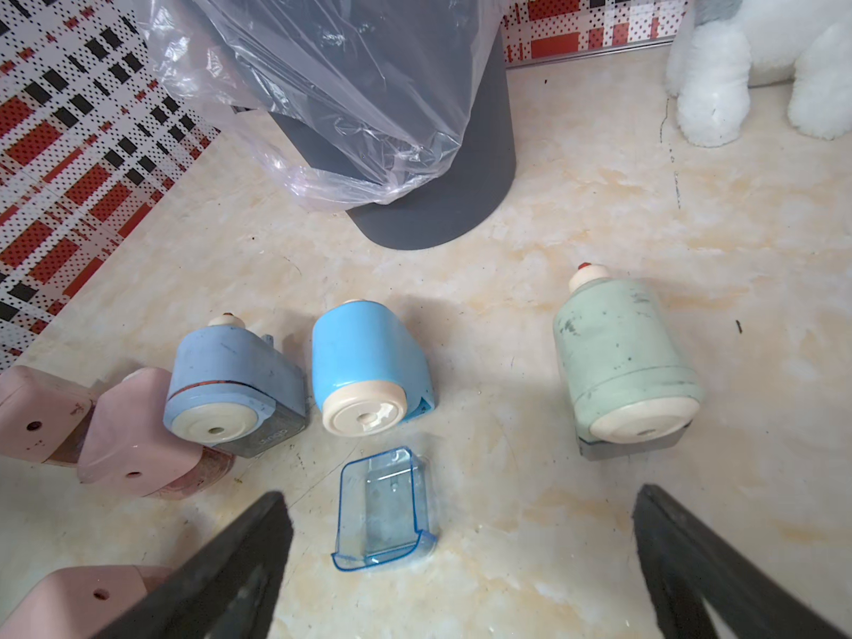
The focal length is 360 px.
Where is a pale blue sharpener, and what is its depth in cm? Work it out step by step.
Location: (370, 371)
Opposite edges: (345, 303), (386, 428)
Size in the image = sqrt((386 - 345)**2 + (428 - 303)**2) = 132 px
True size ~ 7.9 cm
Distance = focal length * true size / size in the image = 360 * 7.9 / 132 = 21.5 cm
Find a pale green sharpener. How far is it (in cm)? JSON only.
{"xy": [633, 384], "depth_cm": 15.3}
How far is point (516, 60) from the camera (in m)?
0.540
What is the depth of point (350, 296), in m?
0.358
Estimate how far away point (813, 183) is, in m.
0.274
